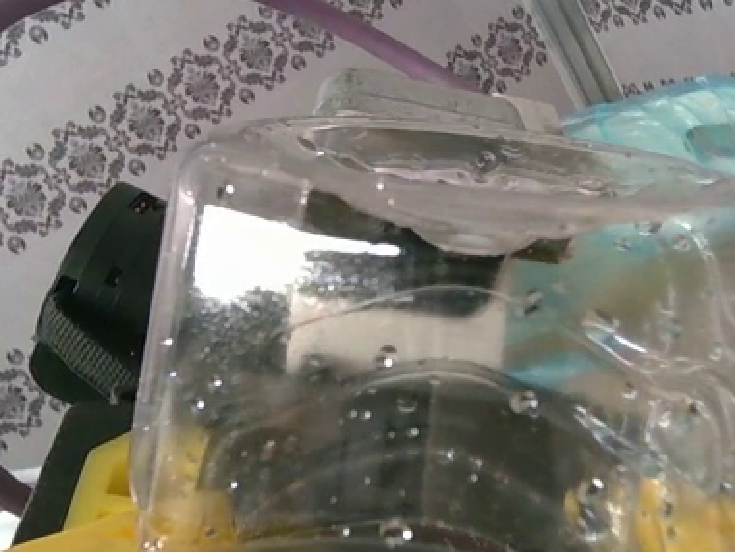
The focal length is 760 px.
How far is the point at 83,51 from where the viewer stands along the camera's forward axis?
0.66 metres

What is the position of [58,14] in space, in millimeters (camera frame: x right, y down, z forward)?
(-260, -221, 649)

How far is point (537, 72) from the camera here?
816mm

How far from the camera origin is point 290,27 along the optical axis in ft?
2.35

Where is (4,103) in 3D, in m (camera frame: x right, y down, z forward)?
(-0.302, -0.145, 0.648)

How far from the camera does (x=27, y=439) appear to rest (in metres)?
0.70

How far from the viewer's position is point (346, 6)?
731mm

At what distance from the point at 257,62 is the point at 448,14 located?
207 mm

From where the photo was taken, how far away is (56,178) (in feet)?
2.21

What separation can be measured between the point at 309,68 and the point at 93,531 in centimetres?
68.7

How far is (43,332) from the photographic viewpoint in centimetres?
24.4

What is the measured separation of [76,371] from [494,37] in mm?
654

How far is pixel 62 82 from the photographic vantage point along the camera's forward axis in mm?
660

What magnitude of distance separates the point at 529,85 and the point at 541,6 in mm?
84

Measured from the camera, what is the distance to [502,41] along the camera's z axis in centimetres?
79.5

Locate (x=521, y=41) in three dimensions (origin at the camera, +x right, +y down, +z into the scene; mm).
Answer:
(168, -255, 803)
